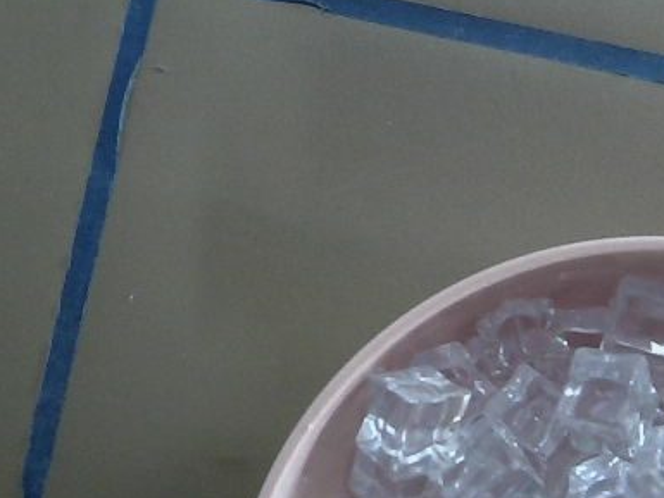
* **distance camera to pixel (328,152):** 294 millimetres
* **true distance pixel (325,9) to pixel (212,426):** 157 millimetres
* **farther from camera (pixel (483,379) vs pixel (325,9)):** Pixel (325,9)
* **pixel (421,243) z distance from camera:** 288 millimetres
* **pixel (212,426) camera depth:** 295 millimetres
